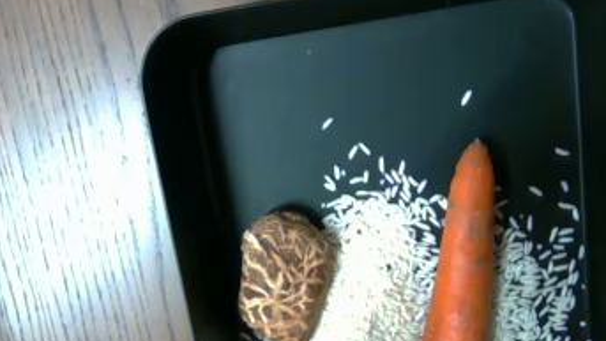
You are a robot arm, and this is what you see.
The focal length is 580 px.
[request] Say which is more distant from the camera: the spot at pixel 115,272 or the spot at pixel 444,57.
[reply] spot at pixel 115,272
[request] Say which is more distant from the camera: the spot at pixel 202,16 or the spot at pixel 92,39.
[reply] spot at pixel 92,39
[request] Estimate how far from the lens the spot at pixel 45,82 is. (Unit: cm) Digits only.
[reply] 27.6
